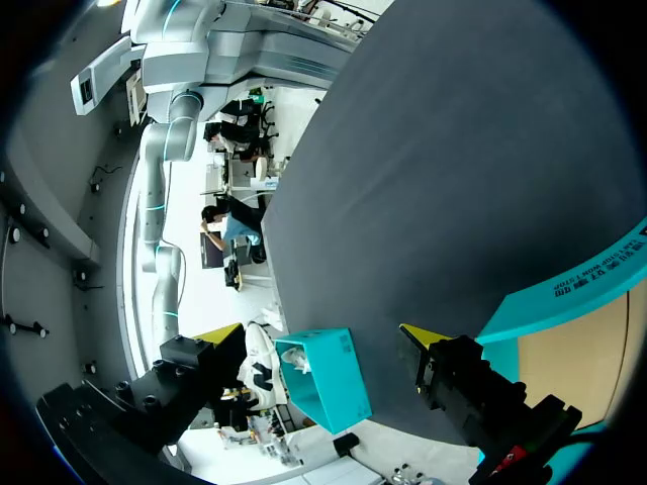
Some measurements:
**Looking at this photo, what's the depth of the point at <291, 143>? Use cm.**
I'd estimate 270.6 centimeters.

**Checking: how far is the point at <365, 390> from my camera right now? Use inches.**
I'd say 19.9 inches.

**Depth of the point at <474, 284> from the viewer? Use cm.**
I'd say 25.9 centimeters.

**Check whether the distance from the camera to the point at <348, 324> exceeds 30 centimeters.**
yes

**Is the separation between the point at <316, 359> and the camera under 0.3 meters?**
no

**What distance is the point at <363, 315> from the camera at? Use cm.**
That's 50.4 centimeters.

